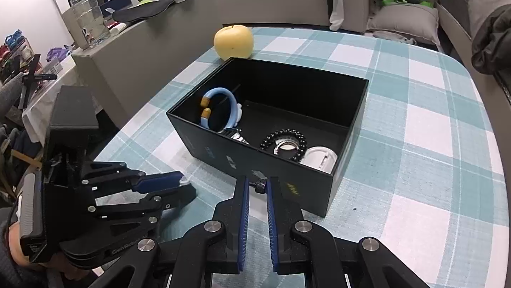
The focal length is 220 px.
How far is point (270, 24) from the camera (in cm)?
145.4
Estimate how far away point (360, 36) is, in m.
0.42
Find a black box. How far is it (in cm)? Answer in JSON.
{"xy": [321, 104], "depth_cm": 24.5}
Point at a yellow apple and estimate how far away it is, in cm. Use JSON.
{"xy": [233, 41], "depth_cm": 36.6}
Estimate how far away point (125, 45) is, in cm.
36.2
